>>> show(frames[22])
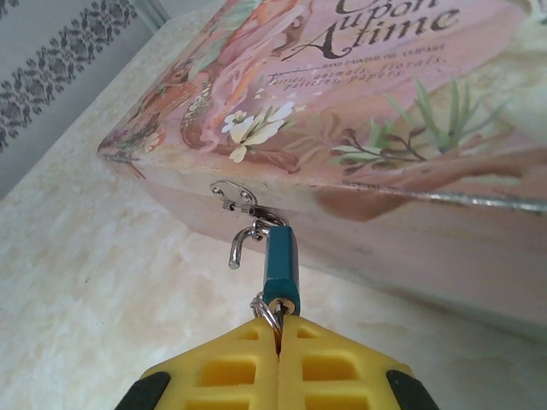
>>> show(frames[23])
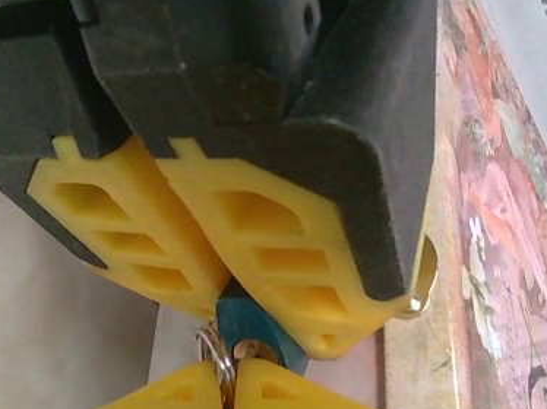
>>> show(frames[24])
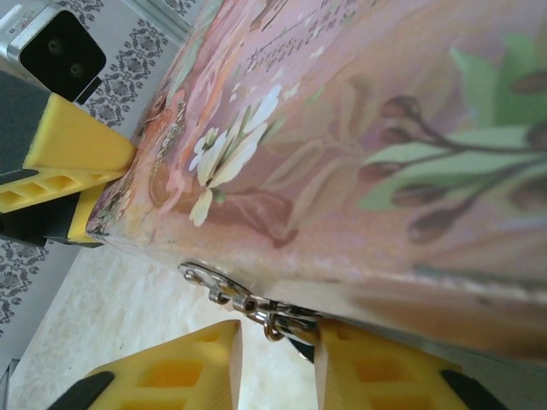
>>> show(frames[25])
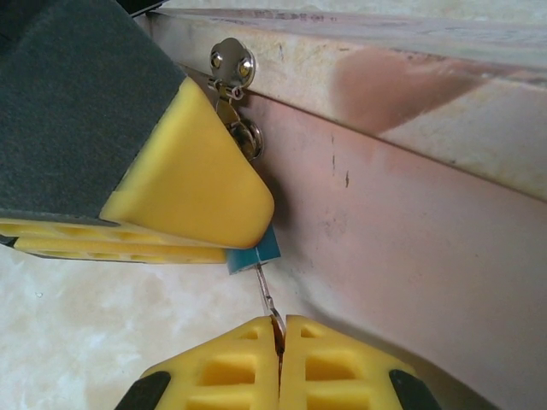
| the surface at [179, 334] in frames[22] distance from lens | 20 cm |
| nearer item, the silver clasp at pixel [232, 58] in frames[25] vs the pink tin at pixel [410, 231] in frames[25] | The pink tin |
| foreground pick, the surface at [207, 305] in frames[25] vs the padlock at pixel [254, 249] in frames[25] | The padlock at pixel [254, 249] in frames[25] |
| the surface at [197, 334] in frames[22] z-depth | 19 cm |
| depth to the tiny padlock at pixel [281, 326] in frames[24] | 9 cm |
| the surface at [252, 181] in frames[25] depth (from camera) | 8 cm |
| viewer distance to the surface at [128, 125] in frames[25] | 7 cm |
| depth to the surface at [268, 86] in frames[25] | 9 cm |
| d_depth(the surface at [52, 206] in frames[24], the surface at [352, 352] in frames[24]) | 12 cm |
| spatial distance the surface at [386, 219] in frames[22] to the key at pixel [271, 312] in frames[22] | 4 cm |
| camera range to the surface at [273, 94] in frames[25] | 8 cm |
